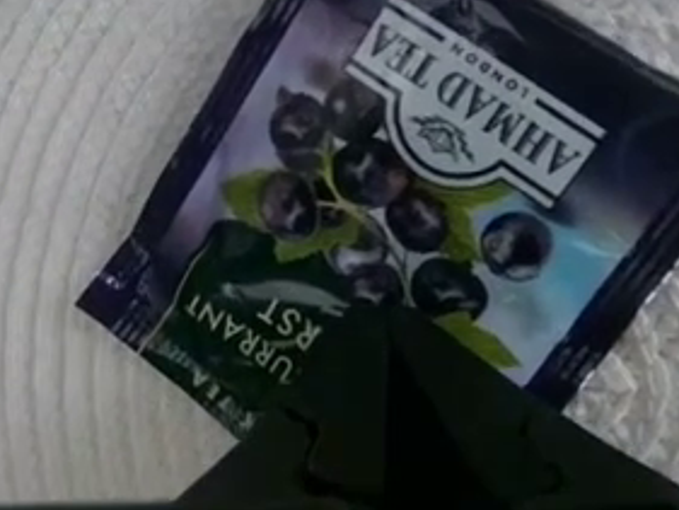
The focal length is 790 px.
Which object, the spot at pixel (39, 325) or the black sachet @ (426, 180), has more distance to the camera? Return JSON.
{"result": "spot at pixel (39, 325)"}
What's the depth of the spot at pixel (30, 105) in this frame (inches)? Return JSON.
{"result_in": 4.7}
What is the Euclidean distance between the black sachet @ (426, 180) and the spot at pixel (189, 64) (inches)? Return JSON.
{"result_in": 1.6}
What is the distance between the spot at pixel (593, 395) and the spot at pixel (30, 105), measured point to point (inches)? Return JSON.
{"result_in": 3.6}
Depth of the spot at pixel (631, 158) from the viewer (inches)? Return JSON.
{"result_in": 3.5}
How far away does the spot at pixel (663, 32) sit from the point where this was shot (inches)? Return JSON.
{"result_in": 3.8}
The spot at pixel (39, 325) to the spot at pixel (631, 158), how far (inches)? Return JSON.
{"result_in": 3.3}
